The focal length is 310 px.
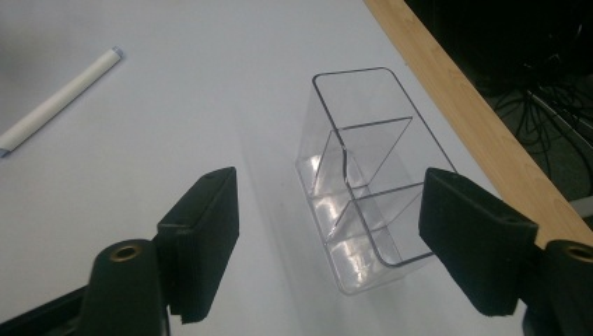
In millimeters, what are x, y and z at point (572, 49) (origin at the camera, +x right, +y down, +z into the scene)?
(1332, -568, 1457)

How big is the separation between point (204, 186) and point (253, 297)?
0.539 ft

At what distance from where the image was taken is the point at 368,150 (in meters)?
0.224

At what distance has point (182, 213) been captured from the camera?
0.227 feet

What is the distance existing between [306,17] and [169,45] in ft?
0.617

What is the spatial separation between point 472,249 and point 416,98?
0.323 metres

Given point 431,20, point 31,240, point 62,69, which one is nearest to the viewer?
point 31,240

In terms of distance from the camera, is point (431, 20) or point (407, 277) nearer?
point (407, 277)

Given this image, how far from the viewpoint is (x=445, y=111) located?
1.262 feet

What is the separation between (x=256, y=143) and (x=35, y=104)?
20.7cm

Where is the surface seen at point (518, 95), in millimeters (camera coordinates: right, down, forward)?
(1188, -384, 1614)

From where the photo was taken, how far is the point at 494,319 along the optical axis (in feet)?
0.781

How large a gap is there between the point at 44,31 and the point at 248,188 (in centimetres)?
29.4

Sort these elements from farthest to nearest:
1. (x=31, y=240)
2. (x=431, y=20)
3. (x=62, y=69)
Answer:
(x=431, y=20)
(x=62, y=69)
(x=31, y=240)

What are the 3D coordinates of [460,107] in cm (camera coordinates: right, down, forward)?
(21.5, -7.9, 39.5)

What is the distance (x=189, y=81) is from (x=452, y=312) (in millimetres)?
325

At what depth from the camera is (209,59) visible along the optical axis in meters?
0.346

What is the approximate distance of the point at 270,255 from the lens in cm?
23.9

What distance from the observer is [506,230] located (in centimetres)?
6.6

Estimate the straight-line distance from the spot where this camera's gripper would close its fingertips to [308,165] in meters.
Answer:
0.159

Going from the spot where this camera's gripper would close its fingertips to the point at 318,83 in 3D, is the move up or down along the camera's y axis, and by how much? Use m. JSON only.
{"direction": "up", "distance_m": 0.065}

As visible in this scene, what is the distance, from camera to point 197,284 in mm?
67

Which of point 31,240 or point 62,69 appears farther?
point 62,69

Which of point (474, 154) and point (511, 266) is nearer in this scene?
point (511, 266)

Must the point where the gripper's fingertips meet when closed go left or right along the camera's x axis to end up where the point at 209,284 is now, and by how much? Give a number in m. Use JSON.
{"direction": "left", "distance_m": 0.029}

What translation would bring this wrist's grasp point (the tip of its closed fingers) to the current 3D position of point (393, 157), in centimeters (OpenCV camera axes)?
(6.4, -1.4, 11.3)

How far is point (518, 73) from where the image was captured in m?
1.433
